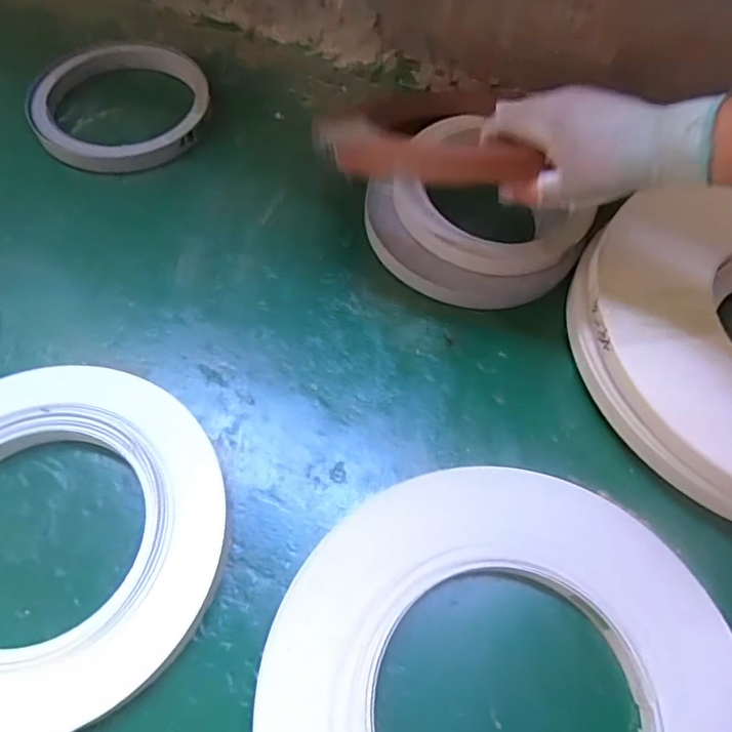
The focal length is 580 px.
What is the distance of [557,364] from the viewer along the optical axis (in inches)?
21.94

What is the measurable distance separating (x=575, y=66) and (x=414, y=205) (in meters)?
0.271

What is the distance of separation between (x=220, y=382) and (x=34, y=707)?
278 millimetres

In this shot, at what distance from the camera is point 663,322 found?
51.6 centimetres

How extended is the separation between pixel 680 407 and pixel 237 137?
55.4 centimetres

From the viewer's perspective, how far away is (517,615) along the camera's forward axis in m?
0.454

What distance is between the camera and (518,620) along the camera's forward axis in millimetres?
452

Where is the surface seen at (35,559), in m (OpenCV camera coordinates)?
(-0.262, 0.153, 0.455)

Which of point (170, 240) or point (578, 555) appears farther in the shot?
point (170, 240)

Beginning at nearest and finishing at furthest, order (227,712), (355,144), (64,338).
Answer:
(227,712), (355,144), (64,338)

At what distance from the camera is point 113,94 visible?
0.720 metres

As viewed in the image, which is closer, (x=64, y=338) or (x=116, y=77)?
(x=64, y=338)

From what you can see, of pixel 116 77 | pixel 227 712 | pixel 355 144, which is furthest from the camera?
pixel 116 77

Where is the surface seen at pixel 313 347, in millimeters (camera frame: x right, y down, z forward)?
(-52, -19, 565)

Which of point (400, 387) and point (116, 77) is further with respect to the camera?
point (116, 77)

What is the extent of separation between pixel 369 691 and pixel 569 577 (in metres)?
0.174

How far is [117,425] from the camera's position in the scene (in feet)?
1.586

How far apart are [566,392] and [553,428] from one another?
0.040m

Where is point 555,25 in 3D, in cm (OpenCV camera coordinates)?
(20.3, -36.6, 61.7)

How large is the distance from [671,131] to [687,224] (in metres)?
0.176

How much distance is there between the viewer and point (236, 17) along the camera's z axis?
78.7 centimetres

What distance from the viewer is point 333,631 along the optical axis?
42.8 centimetres

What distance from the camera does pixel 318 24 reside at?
2.464 ft
